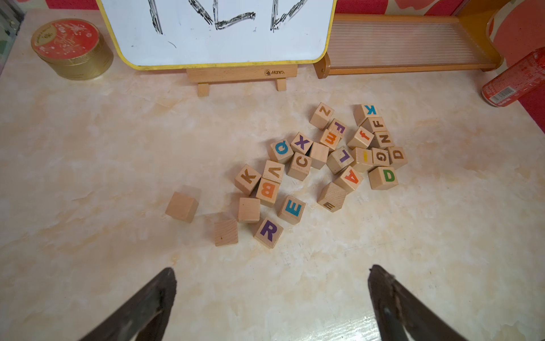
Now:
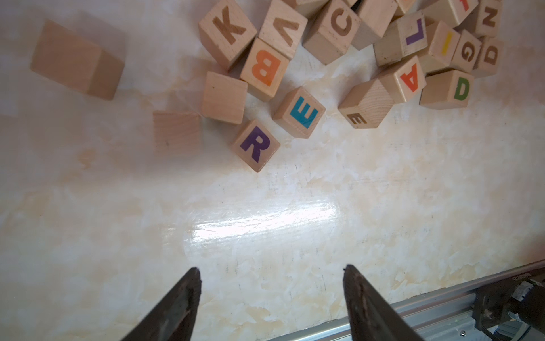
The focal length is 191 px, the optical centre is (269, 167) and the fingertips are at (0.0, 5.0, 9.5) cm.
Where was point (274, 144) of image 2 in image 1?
[280, 229]
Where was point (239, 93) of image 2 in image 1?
[256, 204]
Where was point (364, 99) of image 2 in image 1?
[327, 193]
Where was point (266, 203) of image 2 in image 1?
[284, 277]
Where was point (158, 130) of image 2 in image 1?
[216, 231]
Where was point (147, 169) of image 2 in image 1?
[207, 261]
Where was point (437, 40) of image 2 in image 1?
[359, 156]
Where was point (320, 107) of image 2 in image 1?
[302, 203]
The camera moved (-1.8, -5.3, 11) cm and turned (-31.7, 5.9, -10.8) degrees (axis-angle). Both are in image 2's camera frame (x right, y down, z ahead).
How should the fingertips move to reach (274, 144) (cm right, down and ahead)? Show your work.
In image 1: (280, 229)
Lens distortion: small, but non-square pixels can throw off triangulation
Depth ≈ 15.3 cm
Right of the camera = (x − centre x) × depth / focal length = (274 − 269) × 15.3 / 191 = 0.4 cm
Down from the camera = (y − centre y) × depth / focal length = (144 − 167) × 15.3 / 191 = -1.8 cm
From the fingertips = (right, down, depth) − fingertips = (0.4, -1.8, 15.3) − (0.0, 5.0, 9.5) = (0.4, -6.8, 5.8) cm
Would the fingertips close on that exact spot? no
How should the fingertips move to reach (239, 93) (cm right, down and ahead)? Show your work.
In image 1: (256, 204)
Lens distortion: small
Corrected for the turn = (256, 204) rotated by (31.7, -5.9, 10.8) degrees = (238, 90)
Disparity in y = 90 − 93 = -3 px, too small to triangulate
Depth ≈ 14.0 cm
Right of the camera ≈ -2.2 cm
Down from the camera ≈ -5.1 cm
From the fingertips = (right, down, depth) − fingertips = (-2.2, -5.1, 14.0) − (0.0, 5.0, 9.5) = (-2.2, -10.1, 4.5) cm
Would the fingertips close on that exact spot? no
